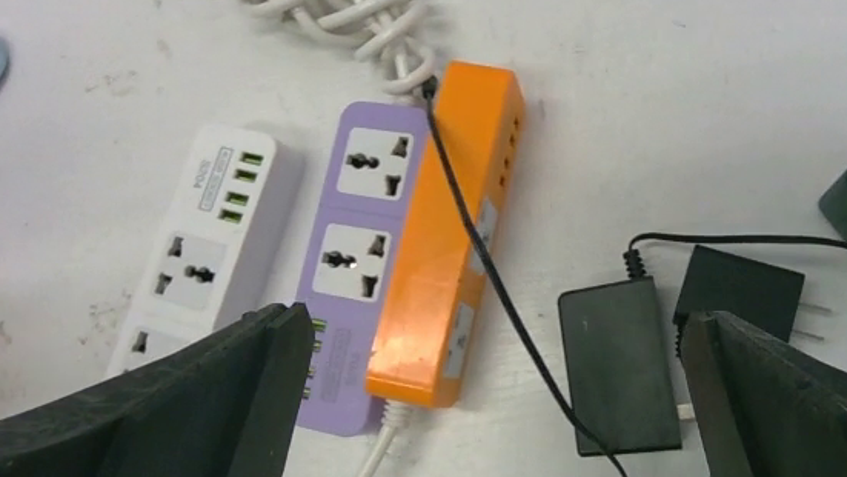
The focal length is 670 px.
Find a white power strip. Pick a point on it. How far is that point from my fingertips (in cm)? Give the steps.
Where the fingertips would meet: pixel (494, 319), depth ≈ 14.9 cm
White power strip: pixel (229, 208), depth ≈ 33.3 cm
Forward = object depth - fingertip depth = 33.3 - 14.9 = 18.4 cm
Right of the fingertips ≈ -13.6 cm
Down from the fingertips ≈ -3.3 cm
Distance = √(forward² + right² + down²) = √(18.4² + (-13.6)² + (-3.3)²) = 23.1 cm
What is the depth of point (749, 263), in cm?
29.0
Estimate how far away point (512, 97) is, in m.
0.316
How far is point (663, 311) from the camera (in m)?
0.314
